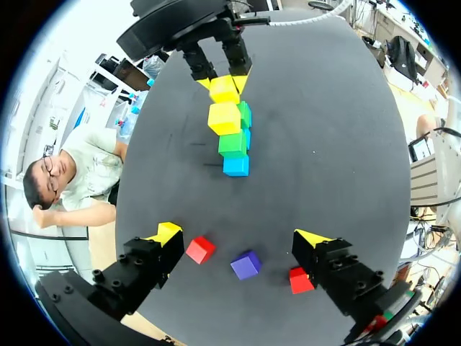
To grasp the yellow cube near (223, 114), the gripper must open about 3.7 cm.
